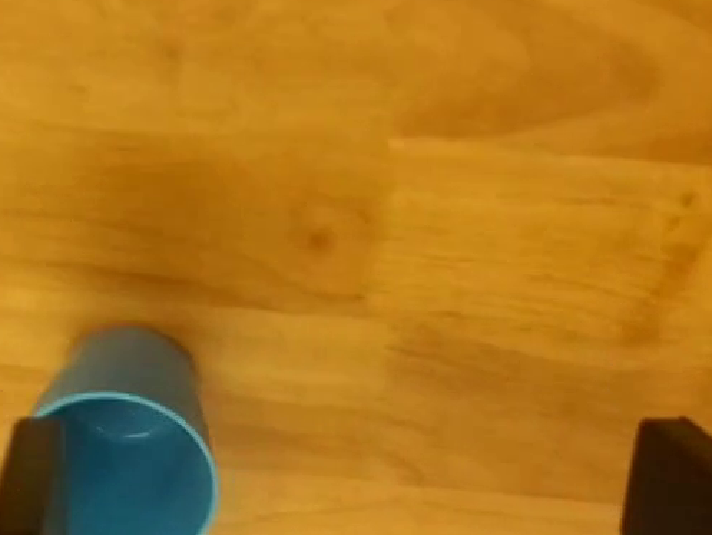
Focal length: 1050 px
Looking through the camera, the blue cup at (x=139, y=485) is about 42 cm away.
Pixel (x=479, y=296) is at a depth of 43 cm.
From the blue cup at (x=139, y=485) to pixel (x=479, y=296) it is 16 cm.
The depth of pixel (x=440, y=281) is 43 cm.
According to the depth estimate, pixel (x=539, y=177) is 42 cm from the camera.
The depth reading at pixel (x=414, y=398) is 45 cm.
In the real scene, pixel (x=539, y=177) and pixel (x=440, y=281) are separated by 5 cm, point to point.
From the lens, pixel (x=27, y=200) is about 40 cm away.
